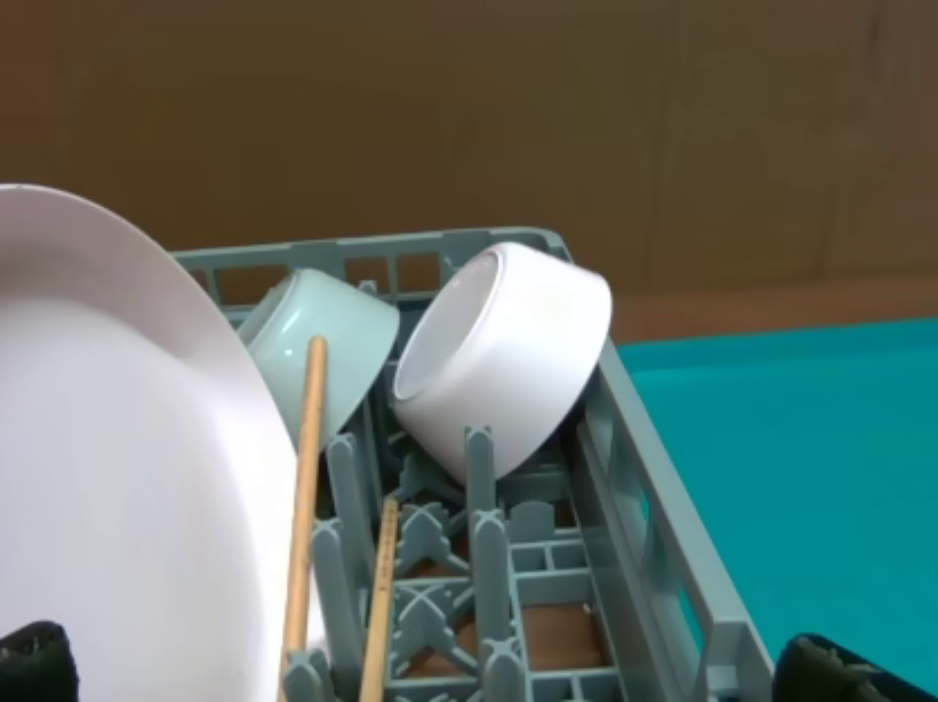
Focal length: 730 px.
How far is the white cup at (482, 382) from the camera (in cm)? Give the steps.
Physical span ≈ 10.1 cm
Opposite edges: (434, 456), (563, 262)
Span in the image = √((563 − 434)² + (456 − 262)²) = 233 px
Depth = focal length × physical span ÷ span in the image = 730 × 10.1 ÷ 233 = 31.6 cm
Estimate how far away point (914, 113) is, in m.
0.540
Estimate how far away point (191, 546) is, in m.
0.232
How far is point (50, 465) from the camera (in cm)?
18.9
